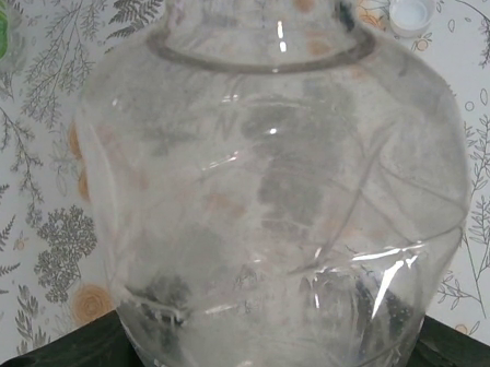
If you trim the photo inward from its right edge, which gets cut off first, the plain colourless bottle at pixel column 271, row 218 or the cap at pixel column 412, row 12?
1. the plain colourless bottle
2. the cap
2

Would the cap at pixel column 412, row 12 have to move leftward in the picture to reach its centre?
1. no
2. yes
2

